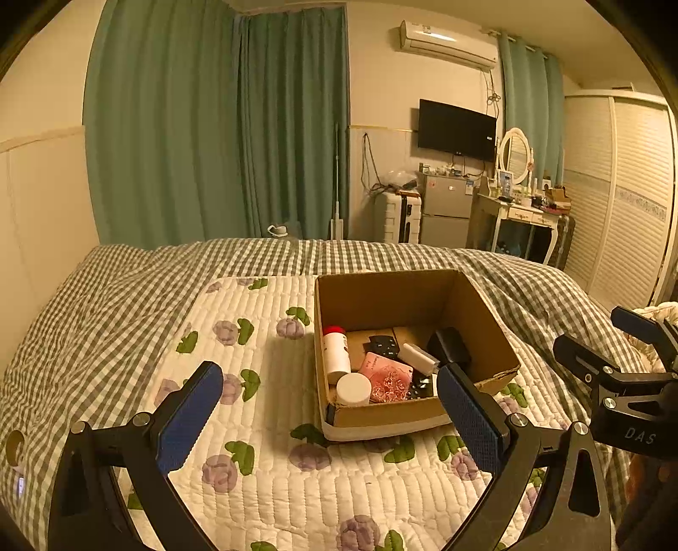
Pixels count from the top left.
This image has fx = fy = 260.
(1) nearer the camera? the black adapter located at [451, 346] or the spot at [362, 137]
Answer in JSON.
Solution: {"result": "black adapter located at [451, 346]"}
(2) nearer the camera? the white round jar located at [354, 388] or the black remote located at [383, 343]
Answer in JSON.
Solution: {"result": "white round jar"}
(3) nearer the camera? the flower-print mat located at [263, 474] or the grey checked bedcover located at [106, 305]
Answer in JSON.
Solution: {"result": "flower-print mat"}
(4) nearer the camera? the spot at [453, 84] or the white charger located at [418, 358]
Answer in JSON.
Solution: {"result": "white charger located at [418, 358]"}
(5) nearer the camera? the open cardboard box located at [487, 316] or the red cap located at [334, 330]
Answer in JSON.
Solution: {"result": "open cardboard box"}
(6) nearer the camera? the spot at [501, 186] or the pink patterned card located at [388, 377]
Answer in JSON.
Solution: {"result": "pink patterned card located at [388, 377]"}
